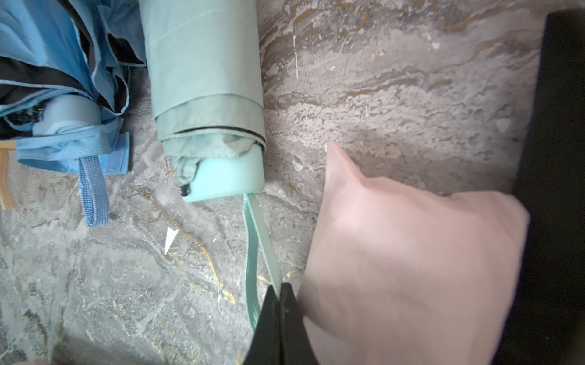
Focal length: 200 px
**With the gripper at the image centre, which of its sides is more likely to bump the mint sleeve at (202, 56), right or left?**
left

**Which direction in the camera image, left or right, would you advise sending the gripper so it ends up farther from the mint sleeve at (202, 56)?**
right

